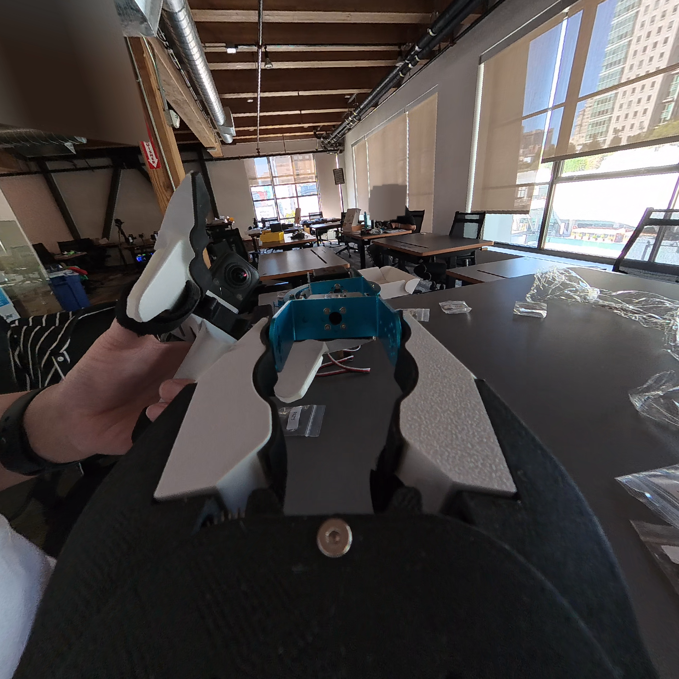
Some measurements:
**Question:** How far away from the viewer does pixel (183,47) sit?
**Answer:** roughly 2901 millimetres

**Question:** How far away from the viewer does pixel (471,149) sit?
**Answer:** roughly 4331 millimetres

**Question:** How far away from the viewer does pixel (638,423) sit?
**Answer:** roughly 216 millimetres

